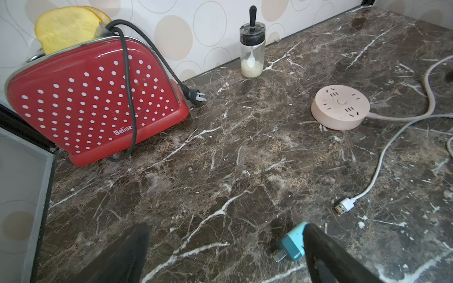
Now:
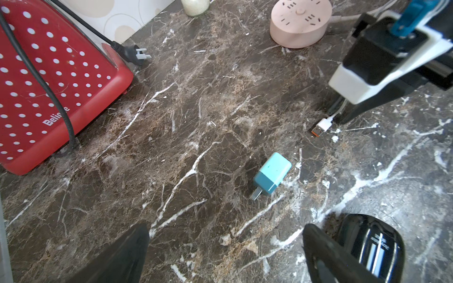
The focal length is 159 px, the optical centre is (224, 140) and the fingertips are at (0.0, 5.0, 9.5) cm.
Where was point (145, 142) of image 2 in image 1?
[185, 170]
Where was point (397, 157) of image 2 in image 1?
[424, 265]
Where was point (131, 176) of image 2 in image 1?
[166, 198]
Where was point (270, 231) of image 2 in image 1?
out of view
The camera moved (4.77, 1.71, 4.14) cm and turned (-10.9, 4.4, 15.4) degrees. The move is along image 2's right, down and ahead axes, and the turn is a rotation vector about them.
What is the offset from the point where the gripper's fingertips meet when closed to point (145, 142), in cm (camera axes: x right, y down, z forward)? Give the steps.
In image 1: (185, 170)
Lens distortion: small
Without the rotation = (185, 170) rotated by (10.9, -4.4, -15.4) degrees = (178, 151)
Disparity in x = 178 - 145 = 33 px
Pixels from centre = 178 - 224 = -46 px
Depth = (focal length × move right - pixels from centre × move ahead) / disparity = (159 × 4.77 - (-46) × 4.14) / 33 = (758.43 - (-190.44)) / 33 = 948.87 / 33 = 28.8 cm
Right of the camera ≈ -14.5 cm
Down from the camera ≈ 0.3 cm
Offset = (right, down, depth) - fingertips = (-14.5, 0.3, 28.8) - (0.0, 5.0, 9.5) = (-14.5, -4.7, 19.3) cm
Would the fingertips close on that exact spot? no
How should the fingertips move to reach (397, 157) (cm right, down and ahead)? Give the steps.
In image 1: (424, 265)
Lens distortion: small, but non-square pixels can throw off triangulation
Depth by eye ≈ 20.6 cm
Right of the camera = (x - centre x) × depth / focal length = (397 - 224) × 20.6 / 159 = 22.4 cm
Down from the camera = (y - centre y) × depth / focal length = (157 - 140) × 20.6 / 159 = 2.2 cm
Offset = (right, down, depth) - fingertips = (22.4, 2.2, 20.6) - (0.0, 5.0, 9.5) = (22.4, -2.8, 11.1) cm
Would the fingertips close on that exact spot? no
